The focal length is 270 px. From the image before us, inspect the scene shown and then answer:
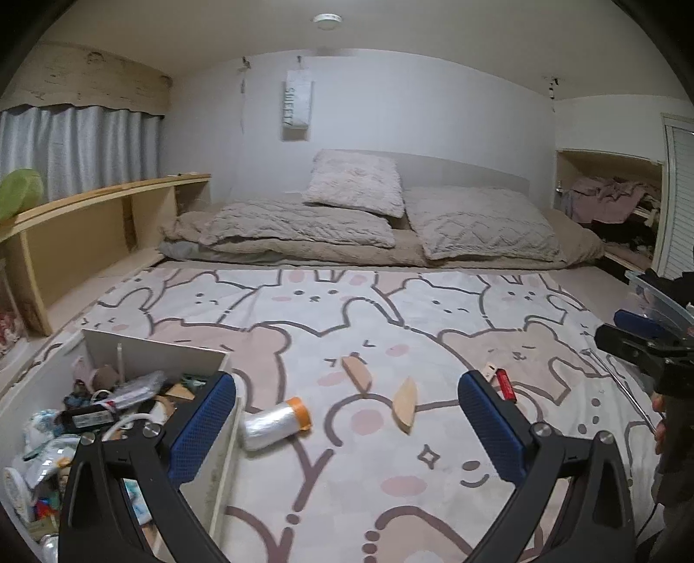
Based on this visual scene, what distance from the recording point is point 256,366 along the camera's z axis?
1.374ft

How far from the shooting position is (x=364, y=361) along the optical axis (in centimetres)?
43.4

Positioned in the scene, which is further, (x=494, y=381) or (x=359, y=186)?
(x=359, y=186)

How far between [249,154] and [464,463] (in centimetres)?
136.3

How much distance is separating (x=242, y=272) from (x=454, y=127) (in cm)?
117.9

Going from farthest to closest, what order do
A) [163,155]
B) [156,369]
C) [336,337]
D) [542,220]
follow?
[163,155] → [542,220] → [336,337] → [156,369]

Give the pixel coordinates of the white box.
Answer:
(210, 476)

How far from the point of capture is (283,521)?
18.5 cm

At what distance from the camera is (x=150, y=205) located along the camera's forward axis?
83.3 centimetres

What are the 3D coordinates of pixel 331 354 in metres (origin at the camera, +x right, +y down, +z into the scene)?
(-0.022, 0.099, 0.457)

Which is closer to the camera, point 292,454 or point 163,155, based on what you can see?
point 292,454

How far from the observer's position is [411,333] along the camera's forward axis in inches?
20.01

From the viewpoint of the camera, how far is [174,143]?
1016mm

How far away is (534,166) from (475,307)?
120.5cm

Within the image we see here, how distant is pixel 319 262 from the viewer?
0.842 meters

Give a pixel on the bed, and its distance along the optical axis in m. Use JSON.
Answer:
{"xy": [434, 498], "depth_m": 0.208}

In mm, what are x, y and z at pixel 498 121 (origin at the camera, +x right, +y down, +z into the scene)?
(817, -933, 1006)

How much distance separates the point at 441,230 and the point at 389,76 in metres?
0.819

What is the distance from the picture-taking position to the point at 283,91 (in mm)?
953
